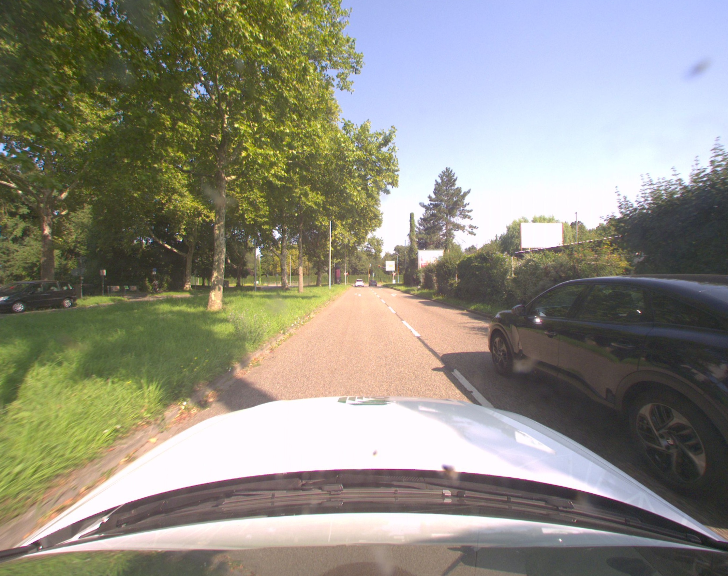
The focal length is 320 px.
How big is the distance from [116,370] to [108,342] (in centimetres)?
170

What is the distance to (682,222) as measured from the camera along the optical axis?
5.85 meters

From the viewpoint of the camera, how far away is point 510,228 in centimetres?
4954

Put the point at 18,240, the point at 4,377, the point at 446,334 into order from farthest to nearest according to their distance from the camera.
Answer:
the point at 18,240 → the point at 446,334 → the point at 4,377

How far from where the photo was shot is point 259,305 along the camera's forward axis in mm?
13647

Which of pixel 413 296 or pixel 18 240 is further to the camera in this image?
pixel 18 240

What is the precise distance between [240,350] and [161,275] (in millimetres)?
47501

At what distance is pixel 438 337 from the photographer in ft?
27.3

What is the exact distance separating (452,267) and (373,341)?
15191mm

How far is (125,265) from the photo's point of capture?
4092 centimetres

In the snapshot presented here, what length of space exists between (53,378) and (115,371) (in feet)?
1.97

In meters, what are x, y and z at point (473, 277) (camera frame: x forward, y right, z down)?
(16.73, 5.77, -0.54)

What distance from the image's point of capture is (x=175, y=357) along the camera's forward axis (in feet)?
16.4

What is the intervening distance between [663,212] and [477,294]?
1029cm

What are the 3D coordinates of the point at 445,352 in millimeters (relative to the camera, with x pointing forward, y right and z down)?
(6601, 1684, 1317)

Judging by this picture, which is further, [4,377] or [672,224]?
[672,224]

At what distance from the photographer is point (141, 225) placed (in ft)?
113

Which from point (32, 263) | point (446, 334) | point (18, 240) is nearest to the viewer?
point (446, 334)

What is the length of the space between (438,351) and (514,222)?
46.9 m

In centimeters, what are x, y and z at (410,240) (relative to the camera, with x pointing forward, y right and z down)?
(4794, 715, -716)

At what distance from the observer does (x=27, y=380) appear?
378cm

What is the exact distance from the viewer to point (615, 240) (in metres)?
7.34

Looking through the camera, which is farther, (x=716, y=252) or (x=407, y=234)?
(x=407, y=234)
